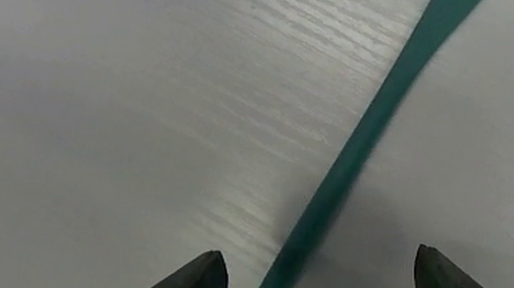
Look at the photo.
- how much do we shift the wrist sideways to center the fingers on the teal knife near x=423, y=54
In centimeters, please. Answer in a sentence.
- The sideways correction needed to align the end effector with the teal knife near x=423, y=54 is 2.9 cm right.
- How far ahead along the tool axis is the teal knife near x=423, y=54 from the TCP, in centimeters? Answer in a sentence.
- The remaining forward travel before the fingers are even with the teal knife near x=423, y=54 is 5.0 cm.
